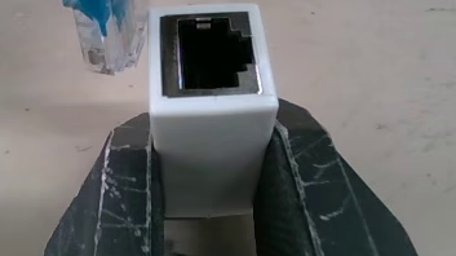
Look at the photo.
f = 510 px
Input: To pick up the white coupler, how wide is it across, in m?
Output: 0.02 m
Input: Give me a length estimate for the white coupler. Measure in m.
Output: 0.04 m
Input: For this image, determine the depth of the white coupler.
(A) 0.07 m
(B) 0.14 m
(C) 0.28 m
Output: (A) 0.07 m
